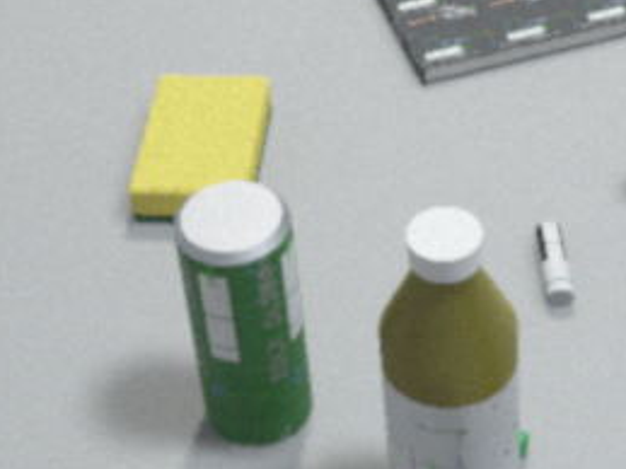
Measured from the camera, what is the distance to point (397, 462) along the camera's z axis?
0.798m

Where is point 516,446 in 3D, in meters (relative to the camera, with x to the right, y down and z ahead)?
(0.089, 0.092, 0.796)

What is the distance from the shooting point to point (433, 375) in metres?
0.738

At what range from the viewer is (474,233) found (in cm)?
71.9

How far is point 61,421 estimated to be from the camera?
904 millimetres

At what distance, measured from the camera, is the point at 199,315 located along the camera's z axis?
32.38 inches

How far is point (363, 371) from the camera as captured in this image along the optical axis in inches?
35.88

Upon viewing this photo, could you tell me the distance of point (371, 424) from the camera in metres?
0.887

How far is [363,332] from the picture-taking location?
93.0 centimetres

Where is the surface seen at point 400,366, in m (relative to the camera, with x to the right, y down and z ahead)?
(0.036, 0.054, 0.745)

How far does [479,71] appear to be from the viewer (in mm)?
1071
